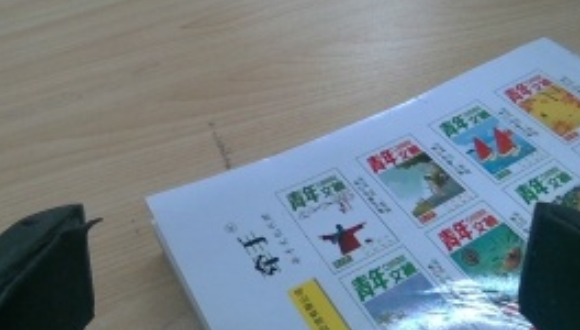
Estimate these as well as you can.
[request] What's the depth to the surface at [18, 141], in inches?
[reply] Maybe 8.4 in.
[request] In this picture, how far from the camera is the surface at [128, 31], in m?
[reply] Somewhere near 0.267 m.
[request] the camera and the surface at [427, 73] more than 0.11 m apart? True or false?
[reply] true
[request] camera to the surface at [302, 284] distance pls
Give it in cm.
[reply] I'd say 14.1 cm.
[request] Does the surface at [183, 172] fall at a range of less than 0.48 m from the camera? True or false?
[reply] true
